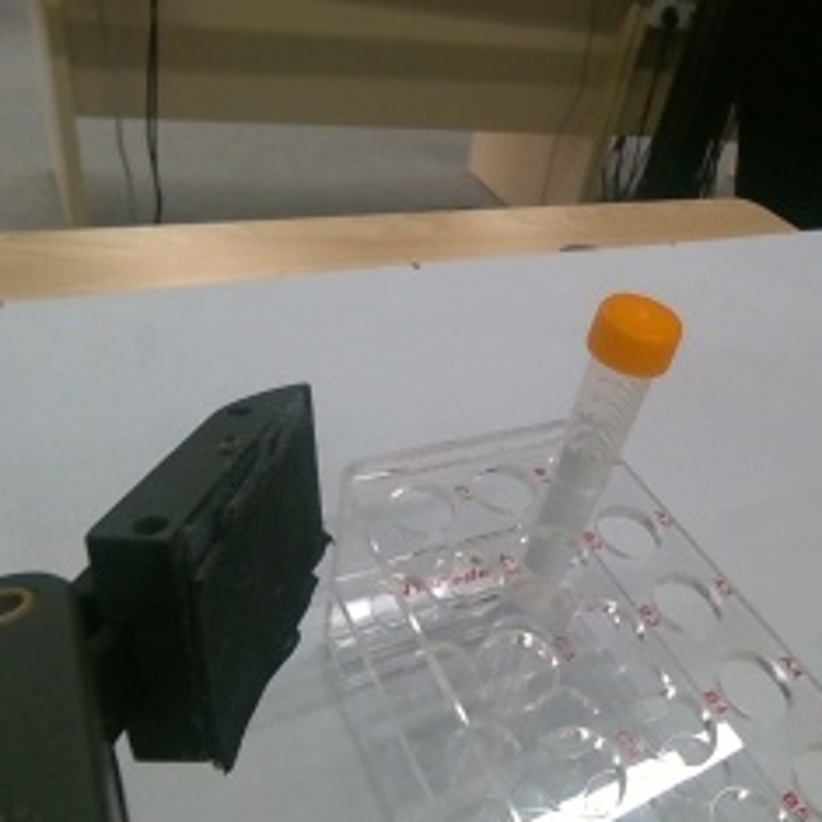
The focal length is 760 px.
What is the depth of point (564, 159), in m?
1.899
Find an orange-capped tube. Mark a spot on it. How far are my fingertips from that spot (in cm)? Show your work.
Where the fingertips would meet: at (584, 433), depth: about 11.2 cm
Orange-capped tube: at (638, 327), depth: about 17.5 cm
Ahead = object depth - fingertip depth = 17.5 - 11.2 = 6.3 cm
Right of the fingertips: about 1.8 cm
Down from the fingertips: about -2.3 cm
Straight-line distance = sqrt(ahead^2 + right^2 + down^2) = sqrt(6.3^2 + 1.8^2 + (-2.3)^2) = 6.9 cm
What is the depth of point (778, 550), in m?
0.307
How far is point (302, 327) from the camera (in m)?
0.357
